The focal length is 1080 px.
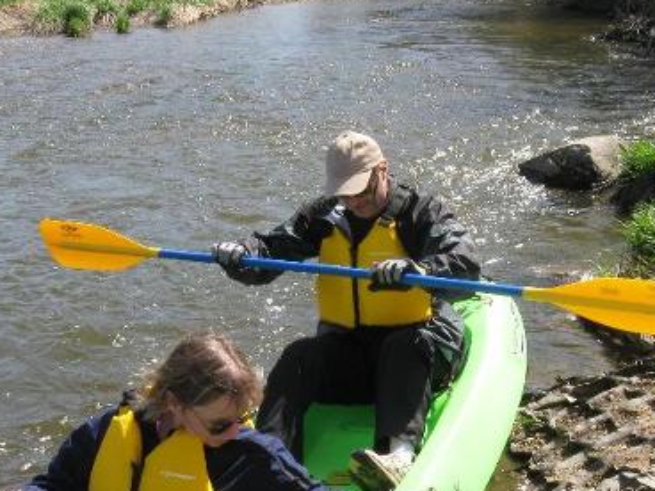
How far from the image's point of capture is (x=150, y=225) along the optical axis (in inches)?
331

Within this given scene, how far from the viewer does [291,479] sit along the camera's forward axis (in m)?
2.73

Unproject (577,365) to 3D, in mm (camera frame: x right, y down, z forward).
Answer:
(1297, 624, 5627)

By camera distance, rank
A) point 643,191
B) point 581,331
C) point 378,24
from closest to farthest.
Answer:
point 581,331, point 643,191, point 378,24

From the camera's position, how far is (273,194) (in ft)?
30.0

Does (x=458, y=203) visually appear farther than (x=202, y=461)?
Yes

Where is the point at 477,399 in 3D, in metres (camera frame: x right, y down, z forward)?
(0.60, 0.61, 4.32)

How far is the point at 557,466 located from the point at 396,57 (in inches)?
490

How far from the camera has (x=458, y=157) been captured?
10293 mm

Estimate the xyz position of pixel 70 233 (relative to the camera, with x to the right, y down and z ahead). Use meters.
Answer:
(-1.21, -0.05, 5.06)

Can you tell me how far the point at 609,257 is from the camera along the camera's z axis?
736 cm

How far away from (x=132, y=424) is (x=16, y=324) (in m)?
4.08

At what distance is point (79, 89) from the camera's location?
550 inches

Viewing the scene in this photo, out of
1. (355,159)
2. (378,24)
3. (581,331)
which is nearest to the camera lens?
(355,159)

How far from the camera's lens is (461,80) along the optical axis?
1425 cm

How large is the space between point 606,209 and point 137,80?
791cm

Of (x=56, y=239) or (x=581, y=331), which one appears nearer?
(x=56, y=239)

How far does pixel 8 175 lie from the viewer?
32.5ft

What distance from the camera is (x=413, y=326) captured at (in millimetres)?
4219

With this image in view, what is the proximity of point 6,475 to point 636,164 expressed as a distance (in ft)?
18.7

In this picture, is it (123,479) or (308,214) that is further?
(308,214)

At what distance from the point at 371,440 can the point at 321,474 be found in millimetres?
266

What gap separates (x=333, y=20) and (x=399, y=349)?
730 inches
